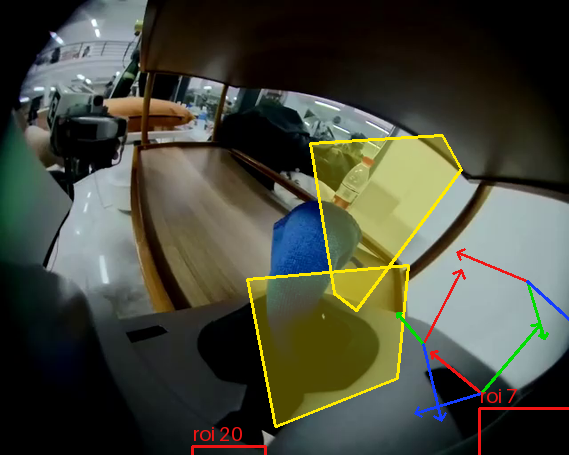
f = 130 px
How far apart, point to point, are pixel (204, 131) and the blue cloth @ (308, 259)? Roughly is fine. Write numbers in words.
one hundred thirty centimetres

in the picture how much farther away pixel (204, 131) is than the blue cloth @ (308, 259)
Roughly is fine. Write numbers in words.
seventy-eight centimetres

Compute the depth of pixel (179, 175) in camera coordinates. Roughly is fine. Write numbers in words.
twenty-two centimetres

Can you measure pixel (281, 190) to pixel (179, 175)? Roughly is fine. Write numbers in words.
twenty-seven centimetres

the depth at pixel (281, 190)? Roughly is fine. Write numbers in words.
forty centimetres

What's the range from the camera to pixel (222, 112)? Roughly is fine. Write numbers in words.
thirty-five centimetres

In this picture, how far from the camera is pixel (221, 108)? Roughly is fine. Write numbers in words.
thirty-four centimetres

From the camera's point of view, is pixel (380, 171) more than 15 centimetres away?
yes

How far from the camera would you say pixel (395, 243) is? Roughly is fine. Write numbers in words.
thirty centimetres

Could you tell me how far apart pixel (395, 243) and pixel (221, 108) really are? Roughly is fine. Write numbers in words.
sixty-seven centimetres

